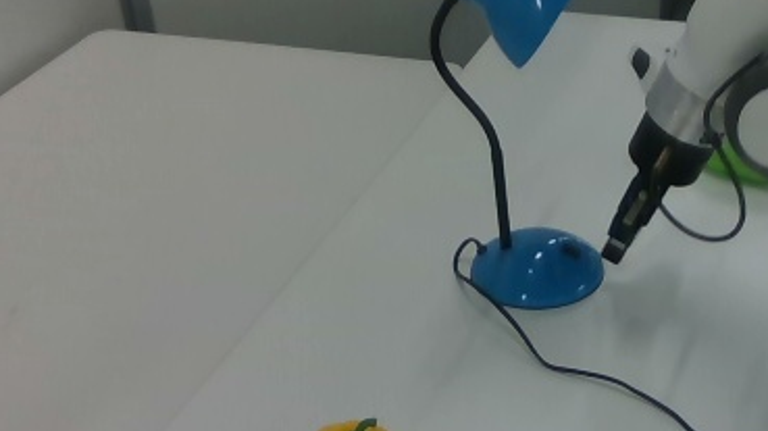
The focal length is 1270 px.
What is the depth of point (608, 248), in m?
1.281
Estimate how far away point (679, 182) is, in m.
1.189
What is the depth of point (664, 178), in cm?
118.4
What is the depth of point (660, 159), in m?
1.173
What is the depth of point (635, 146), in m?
1.191
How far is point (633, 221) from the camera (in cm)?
119.8
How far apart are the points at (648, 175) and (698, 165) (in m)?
0.047
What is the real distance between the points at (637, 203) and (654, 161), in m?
0.045
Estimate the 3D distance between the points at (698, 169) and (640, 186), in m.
0.056
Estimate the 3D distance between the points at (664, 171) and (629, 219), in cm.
5.6
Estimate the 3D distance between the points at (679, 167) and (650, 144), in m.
0.034
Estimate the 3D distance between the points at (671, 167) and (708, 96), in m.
0.085
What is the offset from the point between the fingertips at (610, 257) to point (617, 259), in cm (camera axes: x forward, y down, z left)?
-1.0, 0.3, -0.6
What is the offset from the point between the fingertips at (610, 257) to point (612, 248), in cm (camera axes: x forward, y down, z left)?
-2.4, -0.7, 0.0
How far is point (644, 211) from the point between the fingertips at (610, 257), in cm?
9.6
